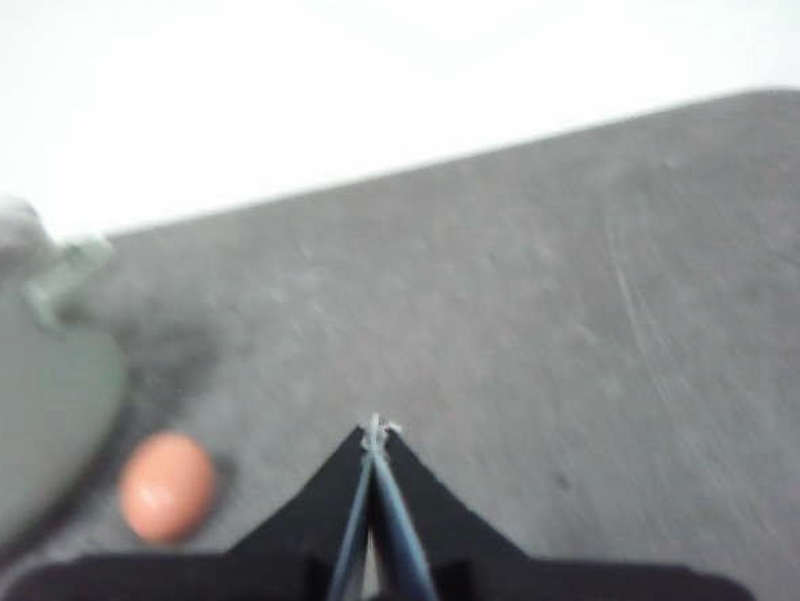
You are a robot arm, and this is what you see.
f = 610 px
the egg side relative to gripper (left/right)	left
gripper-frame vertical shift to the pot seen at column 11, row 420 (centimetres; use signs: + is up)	-8.5
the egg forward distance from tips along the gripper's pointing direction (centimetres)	14.1
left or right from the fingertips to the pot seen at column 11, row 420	left
